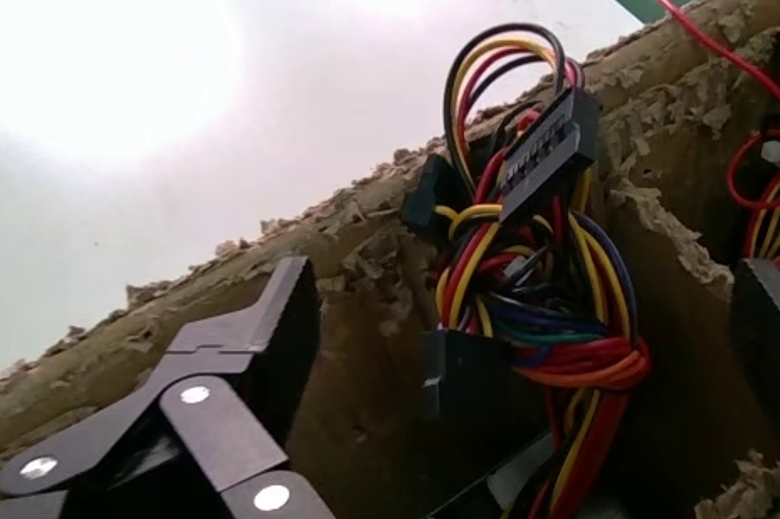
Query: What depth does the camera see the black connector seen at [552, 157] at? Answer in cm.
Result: 16.2 centimetres
